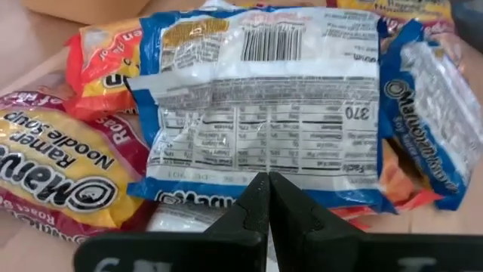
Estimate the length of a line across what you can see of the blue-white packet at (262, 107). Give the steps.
Physical span ≈ 12.7 cm
Edge pixels: (138, 106), (378, 109)
Apparent span = √((378 - 138)² + (109 - 106)²) = 240 px
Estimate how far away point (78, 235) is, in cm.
12.0
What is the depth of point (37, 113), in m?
0.14
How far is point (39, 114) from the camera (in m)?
0.14
